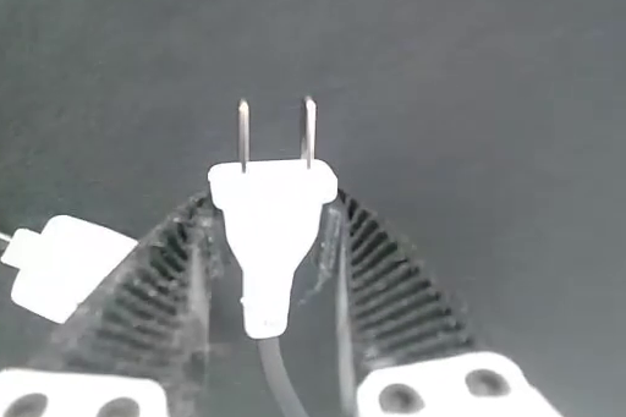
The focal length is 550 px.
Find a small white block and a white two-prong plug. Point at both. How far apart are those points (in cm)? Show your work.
Small white block: pixel (55, 267), depth ~ 19.7 cm
White two-prong plug: pixel (273, 201), depth ~ 11.9 cm
Gap across the image ~ 8.9 cm
Depth gap = 19.7 - 11.9 = 7.8 cm
Straight-line distance = sqrt(gap across the image**2 + depth gap**2) = sqrt(8.9**2 + 7.8**2) = 11.8 cm
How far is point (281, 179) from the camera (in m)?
0.123
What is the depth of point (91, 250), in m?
0.200
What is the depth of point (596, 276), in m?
0.292
